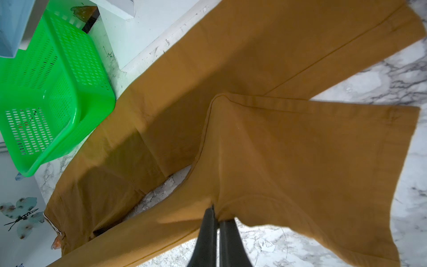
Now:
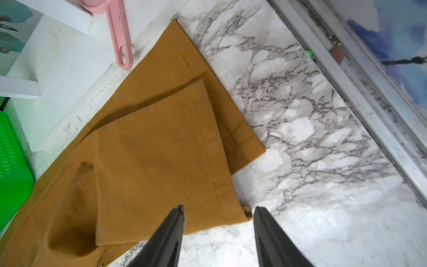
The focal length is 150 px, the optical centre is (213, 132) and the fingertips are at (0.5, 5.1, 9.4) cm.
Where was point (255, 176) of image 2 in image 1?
[347, 97]
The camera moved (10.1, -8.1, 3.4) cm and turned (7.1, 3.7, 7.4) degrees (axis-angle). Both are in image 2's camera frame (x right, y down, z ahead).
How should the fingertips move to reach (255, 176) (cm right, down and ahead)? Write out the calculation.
In image 1: (347, 97)
Lens distortion: small, but non-square pixels can throw off triangulation
Estimated depth: about 16.4 cm
Right of the camera: about 4.5 cm
Down from the camera: about 4.4 cm
Offset = (right, down, depth) - fingertips = (4.5, 4.4, 16.4) - (0.5, 5.1, 9.4) = (4.0, -0.7, 7.0) cm
Would closing now pinch that exact spot? no
